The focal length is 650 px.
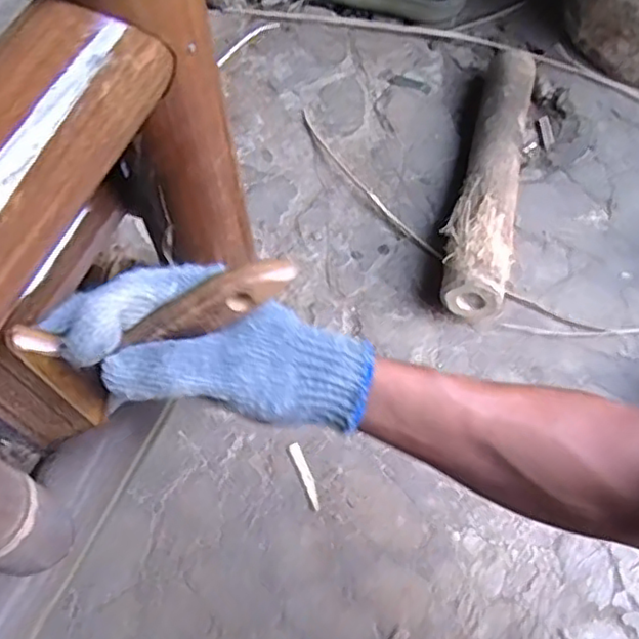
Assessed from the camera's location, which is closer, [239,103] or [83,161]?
[83,161]

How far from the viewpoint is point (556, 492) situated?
14.00 inches

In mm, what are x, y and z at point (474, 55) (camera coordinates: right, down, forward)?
(211, -355, 901)

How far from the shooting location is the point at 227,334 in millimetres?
333

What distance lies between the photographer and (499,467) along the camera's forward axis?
14.14 inches

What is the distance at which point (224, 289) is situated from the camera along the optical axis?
0.32 meters

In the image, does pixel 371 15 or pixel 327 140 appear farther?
pixel 371 15

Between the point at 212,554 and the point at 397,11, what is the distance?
0.74m

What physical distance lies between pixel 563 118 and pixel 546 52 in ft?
0.31

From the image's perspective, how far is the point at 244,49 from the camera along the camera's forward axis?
90.9 centimetres

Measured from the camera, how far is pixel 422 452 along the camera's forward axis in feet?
1.22

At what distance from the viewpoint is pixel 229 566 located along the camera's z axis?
1.999 ft

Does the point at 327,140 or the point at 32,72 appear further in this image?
the point at 327,140

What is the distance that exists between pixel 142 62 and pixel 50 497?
255 millimetres

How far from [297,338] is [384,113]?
59.0cm

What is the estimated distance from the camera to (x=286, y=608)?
1.935 ft

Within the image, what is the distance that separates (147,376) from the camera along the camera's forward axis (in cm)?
31.8

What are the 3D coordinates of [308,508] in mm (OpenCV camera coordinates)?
(-10, 185, 630)

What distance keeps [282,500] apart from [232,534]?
0.184 ft

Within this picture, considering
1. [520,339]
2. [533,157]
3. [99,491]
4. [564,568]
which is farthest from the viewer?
[533,157]

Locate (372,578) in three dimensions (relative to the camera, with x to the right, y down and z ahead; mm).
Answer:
(49, 243, 596)

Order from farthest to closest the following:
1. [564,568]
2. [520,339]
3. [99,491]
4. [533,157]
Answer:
[533,157] → [520,339] → [564,568] → [99,491]

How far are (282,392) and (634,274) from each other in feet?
1.81
